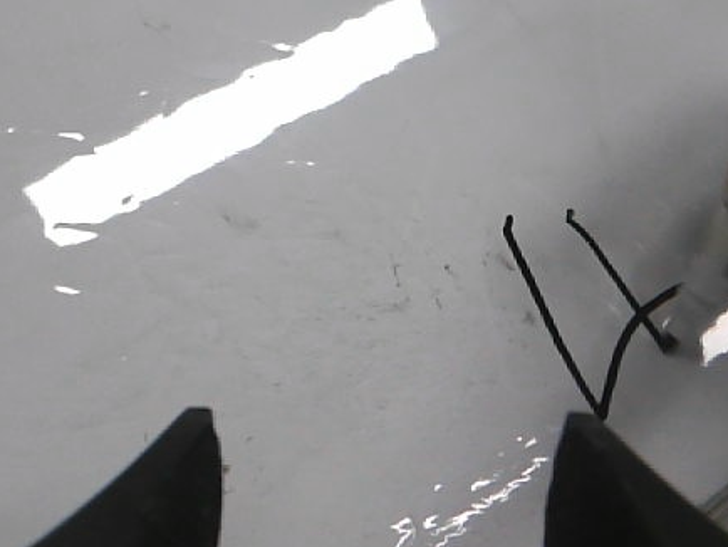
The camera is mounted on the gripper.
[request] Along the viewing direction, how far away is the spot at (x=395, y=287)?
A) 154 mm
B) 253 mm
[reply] B
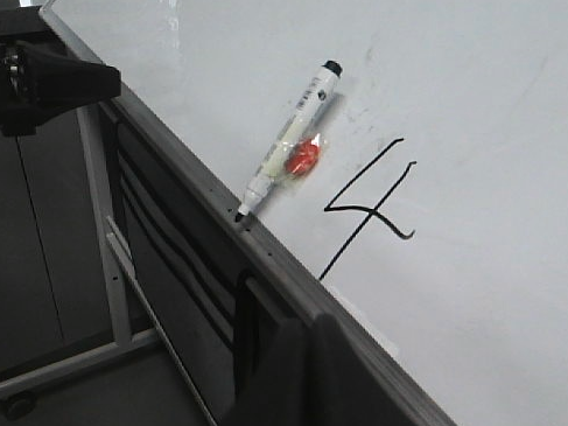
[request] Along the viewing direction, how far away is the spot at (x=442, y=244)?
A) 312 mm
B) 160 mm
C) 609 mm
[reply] A
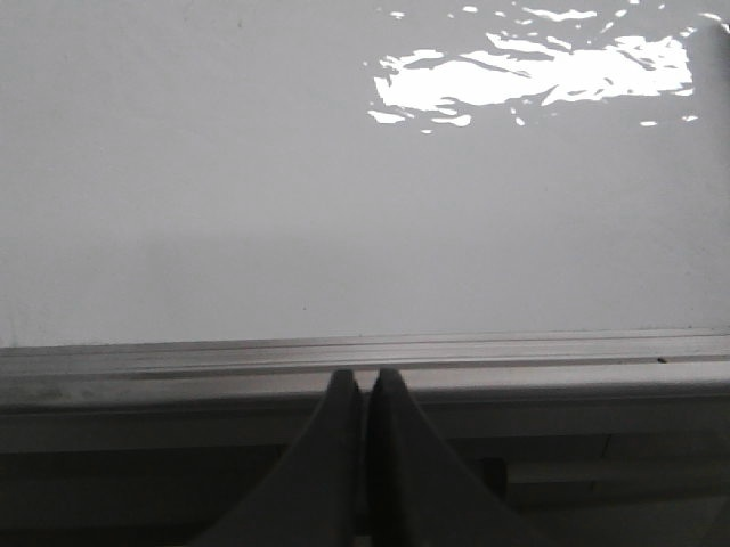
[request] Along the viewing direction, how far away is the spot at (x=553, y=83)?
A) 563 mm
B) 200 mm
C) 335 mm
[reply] B
